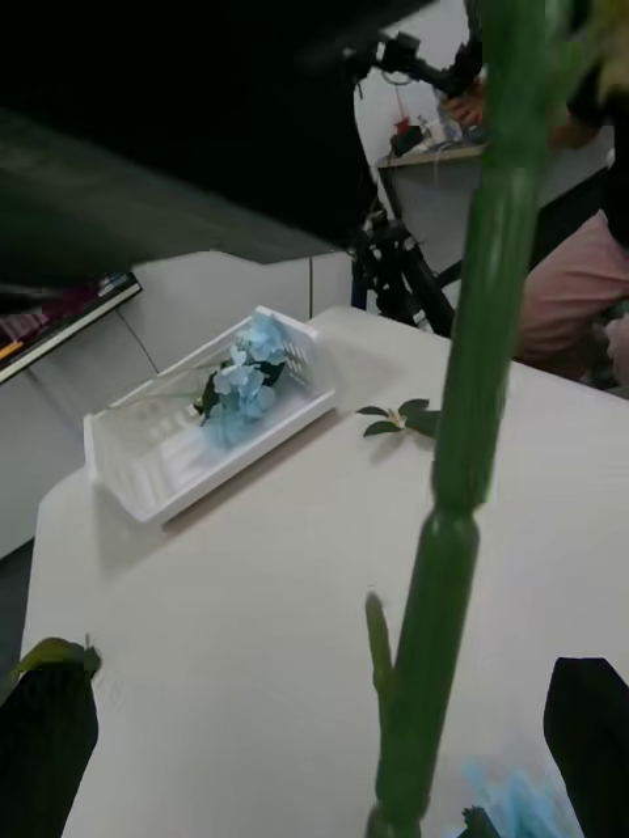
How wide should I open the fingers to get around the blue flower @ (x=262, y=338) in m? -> 0.070
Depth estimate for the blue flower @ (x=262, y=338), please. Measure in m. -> 0.790
